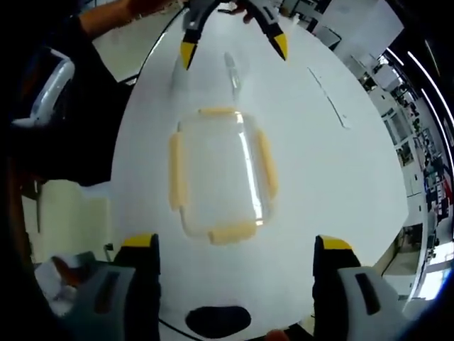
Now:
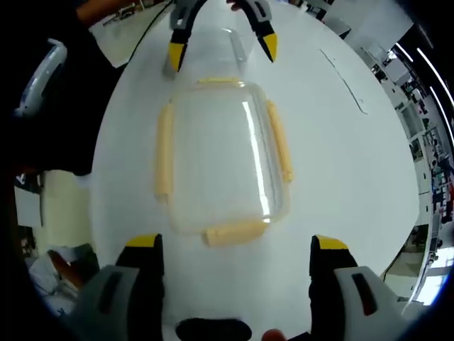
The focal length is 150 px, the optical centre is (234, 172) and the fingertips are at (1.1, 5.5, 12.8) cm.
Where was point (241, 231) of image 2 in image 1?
[238, 231]
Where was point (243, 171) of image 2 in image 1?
[239, 186]
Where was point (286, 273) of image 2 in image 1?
[275, 267]
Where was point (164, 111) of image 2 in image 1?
[174, 138]
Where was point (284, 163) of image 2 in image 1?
[270, 180]
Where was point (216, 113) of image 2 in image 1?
[216, 140]
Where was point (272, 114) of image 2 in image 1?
[262, 141]
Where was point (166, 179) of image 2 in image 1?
[180, 193]
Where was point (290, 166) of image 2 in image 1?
[275, 182]
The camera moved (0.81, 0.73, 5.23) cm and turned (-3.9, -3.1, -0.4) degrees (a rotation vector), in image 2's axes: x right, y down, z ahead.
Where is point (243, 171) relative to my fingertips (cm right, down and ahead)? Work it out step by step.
Same point in image 1: (239, 186)
Lens distortion: small
Corrected for the turn = (239, 186) rotated by (3.9, 3.1, 0.4) degrees = (247, 176)
Disparity in y = 176 − 171 = 5 px, too small to triangulate
Estimated depth ≈ 17.2 cm
Right of the camera = (x − centre x) × depth / focal length = (243 − 234) × 17.2 / 150 = 1.0 cm
Down from the camera = (y − centre y) × depth / focal length = (171 − 172) × 17.2 / 150 = -0.1 cm
From the fingertips = (right, down, depth) − fingertips = (1.0, -0.1, 17.2) − (1.1, 5.5, 12.8) = (-0.1, -5.6, 4.4) cm
Between the fingers? no
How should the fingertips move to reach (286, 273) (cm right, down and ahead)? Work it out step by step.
Same point in image 1: (275, 267)
Lens distortion: too large to triangulate
Estimated depth ≈ 15.0 cm
Right of the camera ≈ 6.5 cm
Down from the camera ≈ 12.7 cm
From the fingertips = (right, down, depth) − fingertips = (6.5, 12.7, 15.0) − (1.1, 5.5, 12.8) = (5.4, 7.2, 2.2) cm
Between the fingers? no
